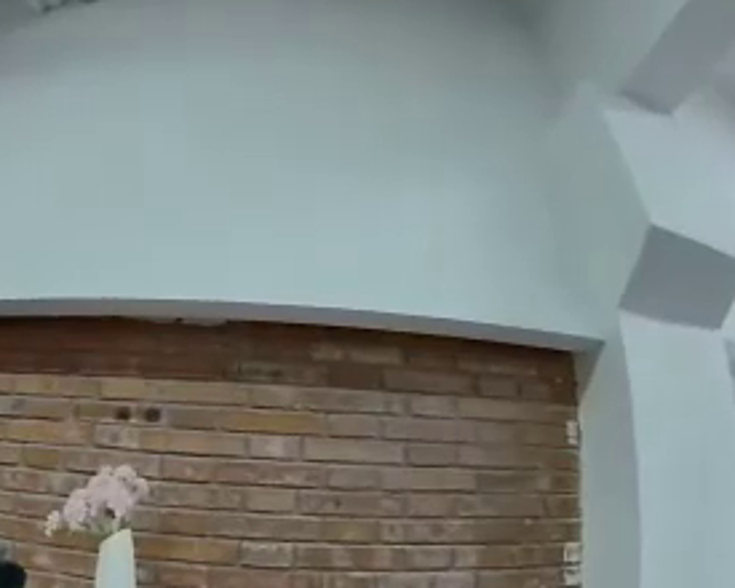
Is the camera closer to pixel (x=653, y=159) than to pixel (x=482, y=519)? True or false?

false

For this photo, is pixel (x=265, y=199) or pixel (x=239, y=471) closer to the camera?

pixel (x=239, y=471)

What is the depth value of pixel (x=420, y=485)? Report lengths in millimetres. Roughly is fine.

838 millimeters

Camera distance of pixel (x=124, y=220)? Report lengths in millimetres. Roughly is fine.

866 millimeters

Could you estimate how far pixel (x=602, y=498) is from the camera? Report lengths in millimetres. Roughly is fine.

826 millimeters

